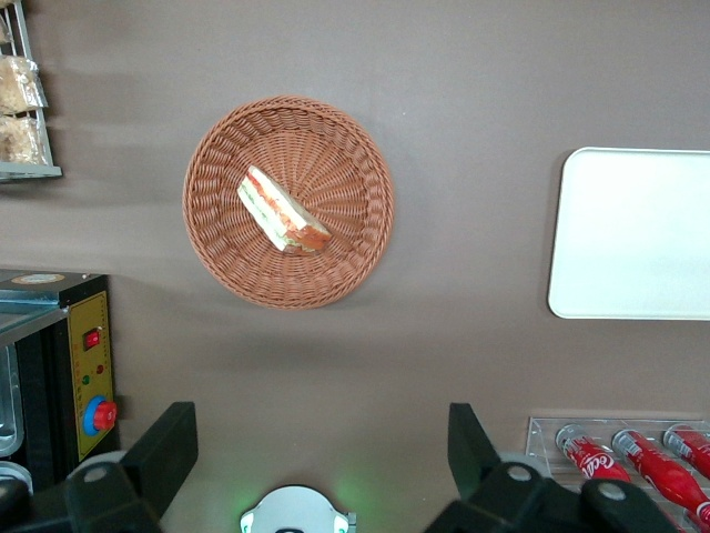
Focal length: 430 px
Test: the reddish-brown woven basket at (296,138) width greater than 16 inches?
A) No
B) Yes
A
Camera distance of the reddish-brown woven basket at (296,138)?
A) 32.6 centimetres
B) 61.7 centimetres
B
